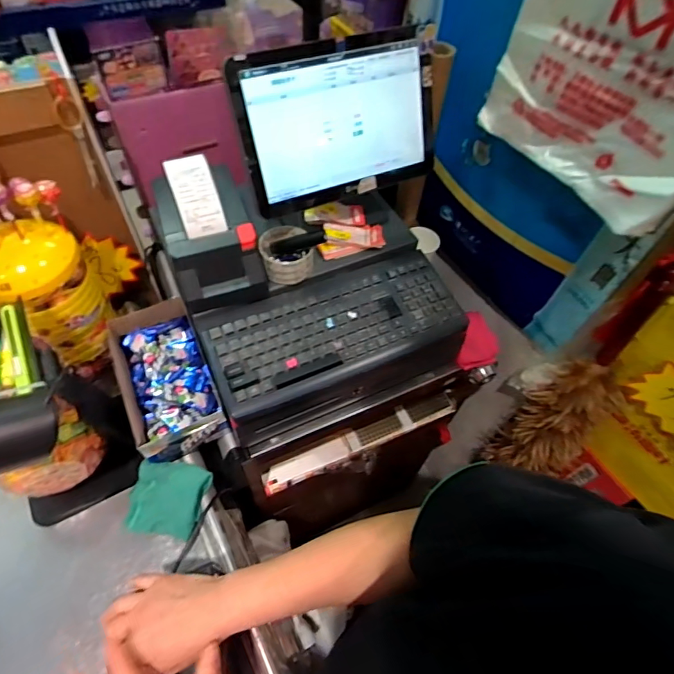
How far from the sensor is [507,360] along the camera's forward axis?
3.187 feet

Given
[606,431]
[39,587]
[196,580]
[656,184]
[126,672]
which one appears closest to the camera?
[126,672]

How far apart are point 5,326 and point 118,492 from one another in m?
0.279

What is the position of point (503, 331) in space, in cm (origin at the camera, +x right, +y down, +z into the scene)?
(34.1, -1.2, 91.7)

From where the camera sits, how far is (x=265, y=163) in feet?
1.999

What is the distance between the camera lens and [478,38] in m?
0.694

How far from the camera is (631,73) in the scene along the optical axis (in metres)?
0.525

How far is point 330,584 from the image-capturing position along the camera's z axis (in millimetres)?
416

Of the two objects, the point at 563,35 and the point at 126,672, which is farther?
the point at 563,35

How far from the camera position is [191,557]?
2.021 feet

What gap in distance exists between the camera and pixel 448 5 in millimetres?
743

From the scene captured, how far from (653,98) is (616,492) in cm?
70.3

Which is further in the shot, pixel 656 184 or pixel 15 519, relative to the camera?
pixel 15 519

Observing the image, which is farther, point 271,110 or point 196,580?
point 271,110

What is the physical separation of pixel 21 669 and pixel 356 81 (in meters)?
0.861

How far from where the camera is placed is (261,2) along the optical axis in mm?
822

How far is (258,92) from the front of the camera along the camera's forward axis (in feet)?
1.865

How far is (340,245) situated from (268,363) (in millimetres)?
230

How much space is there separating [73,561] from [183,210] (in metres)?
0.498

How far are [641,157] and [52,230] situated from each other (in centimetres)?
76.3

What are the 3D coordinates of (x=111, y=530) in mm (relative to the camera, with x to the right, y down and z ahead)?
(-314, 271, 626)

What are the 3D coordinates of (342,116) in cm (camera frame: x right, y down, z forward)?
(0.8, -30.9, 62.9)

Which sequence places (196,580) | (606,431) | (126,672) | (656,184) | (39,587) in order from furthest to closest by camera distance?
1. (606,431)
2. (39,587)
3. (656,184)
4. (196,580)
5. (126,672)
